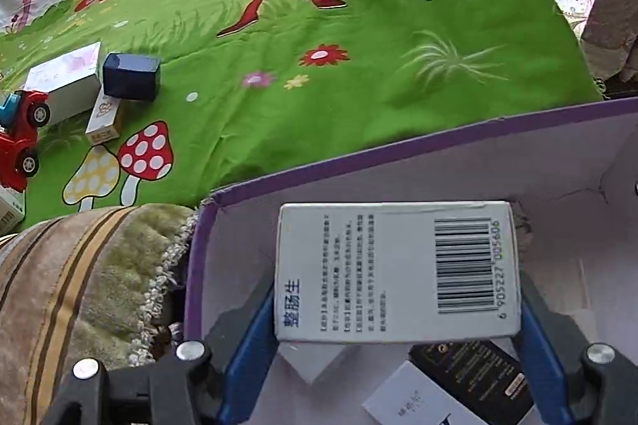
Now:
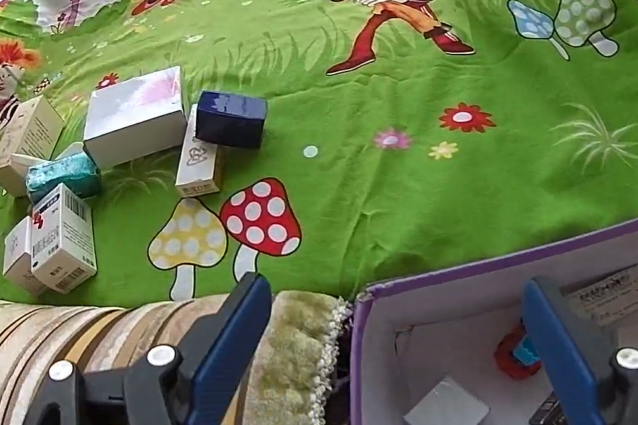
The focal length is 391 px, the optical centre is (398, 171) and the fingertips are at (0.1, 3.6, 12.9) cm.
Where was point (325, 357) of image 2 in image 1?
[170, 251]
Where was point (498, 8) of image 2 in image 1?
out of view
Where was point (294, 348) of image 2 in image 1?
[142, 239]
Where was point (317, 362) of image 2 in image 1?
[161, 254]
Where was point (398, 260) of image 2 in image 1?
[241, 170]
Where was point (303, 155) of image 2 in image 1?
[186, 100]
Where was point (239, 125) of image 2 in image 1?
[134, 78]
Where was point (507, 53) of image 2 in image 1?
[372, 1]
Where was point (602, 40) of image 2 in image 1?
out of view
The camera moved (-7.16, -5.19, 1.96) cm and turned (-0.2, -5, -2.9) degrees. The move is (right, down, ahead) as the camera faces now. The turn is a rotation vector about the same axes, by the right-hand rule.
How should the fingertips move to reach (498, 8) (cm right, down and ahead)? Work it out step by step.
Match in image 1: out of view, so can't triangulate
Estimated depth ≈ 28.4 cm
Right of the camera ≈ 8.0 cm
Down from the camera ≈ -13.0 cm
Offset = (right, down, depth) − fingertips = (8.0, -13.0, 28.4) − (0.1, 3.6, 12.9) = (7.9, -16.6, 15.5) cm
Between the fingers? no
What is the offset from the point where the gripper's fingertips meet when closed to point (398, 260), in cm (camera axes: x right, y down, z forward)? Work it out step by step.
Match in image 1: (241, 170)
Lens distortion: too large to triangulate
Estimated depth ≈ 20.1 cm
Right of the camera = (x − centre x) × depth ÷ focal length = (398 − 398) × 20.1 ÷ 391 = 0.0 cm
Down from the camera = (y − centre y) × depth ÷ focal length = (260 − 171) × 20.1 ÷ 391 = 4.6 cm
Offset = (right, down, depth) − fingertips = (0.0, 4.6, 20.1) − (0.1, 3.6, 12.9) = (-0.1, 1.0, 7.2) cm
Between the fingers? no
